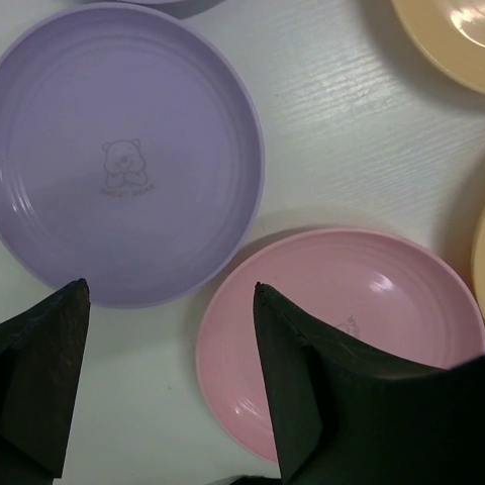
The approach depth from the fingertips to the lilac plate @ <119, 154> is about 15.0 cm.
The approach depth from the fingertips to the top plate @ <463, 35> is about 16.5 cm.
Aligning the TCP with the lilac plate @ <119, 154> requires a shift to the left.
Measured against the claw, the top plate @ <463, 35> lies right.
